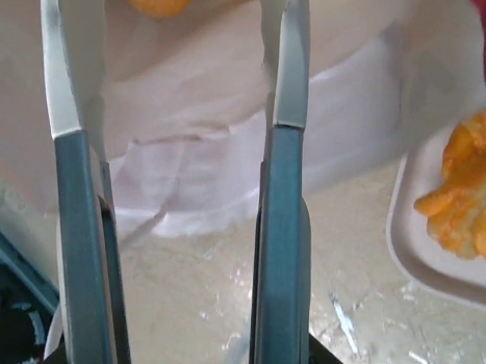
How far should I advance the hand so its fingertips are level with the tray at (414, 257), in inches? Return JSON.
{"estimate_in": 4.7}

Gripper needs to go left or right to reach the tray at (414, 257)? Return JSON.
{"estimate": "right"}

